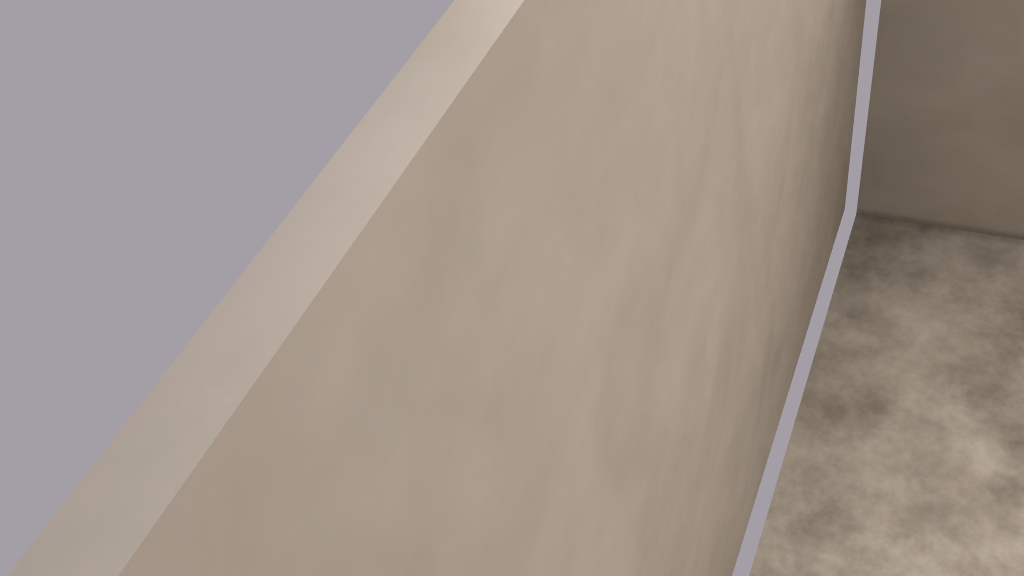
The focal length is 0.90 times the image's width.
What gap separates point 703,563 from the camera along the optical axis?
2.394 meters

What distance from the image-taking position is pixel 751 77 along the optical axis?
5.810 ft

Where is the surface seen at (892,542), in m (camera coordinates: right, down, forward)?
(1.207, 0.807, 2.918)

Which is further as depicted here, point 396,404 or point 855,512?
point 855,512

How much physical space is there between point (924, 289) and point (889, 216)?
1.288ft

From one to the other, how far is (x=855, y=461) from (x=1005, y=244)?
46.07 inches

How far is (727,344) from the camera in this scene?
6.864 ft

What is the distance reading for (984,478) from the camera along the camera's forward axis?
2995mm

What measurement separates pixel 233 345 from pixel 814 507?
2.774m

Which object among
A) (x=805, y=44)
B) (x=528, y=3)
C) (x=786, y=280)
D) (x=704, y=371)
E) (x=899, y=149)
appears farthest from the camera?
(x=899, y=149)

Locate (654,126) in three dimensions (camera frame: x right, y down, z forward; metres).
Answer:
(0.198, -0.225, 1.280)

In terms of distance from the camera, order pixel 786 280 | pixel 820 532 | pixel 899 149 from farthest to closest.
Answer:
1. pixel 899 149
2. pixel 820 532
3. pixel 786 280

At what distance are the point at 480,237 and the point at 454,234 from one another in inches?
2.04

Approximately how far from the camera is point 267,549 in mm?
658

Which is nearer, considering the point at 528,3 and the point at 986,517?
the point at 528,3

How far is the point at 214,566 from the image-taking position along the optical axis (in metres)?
0.609

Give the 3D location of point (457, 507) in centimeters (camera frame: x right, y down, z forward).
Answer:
(-5.6, 22.4, 93.8)

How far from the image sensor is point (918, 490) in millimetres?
3012

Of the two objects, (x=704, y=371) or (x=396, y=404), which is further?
(x=704, y=371)

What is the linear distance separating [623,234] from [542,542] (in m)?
0.423

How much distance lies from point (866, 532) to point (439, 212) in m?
2.621

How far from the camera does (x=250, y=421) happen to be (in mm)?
613

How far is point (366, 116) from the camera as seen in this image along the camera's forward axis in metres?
0.779
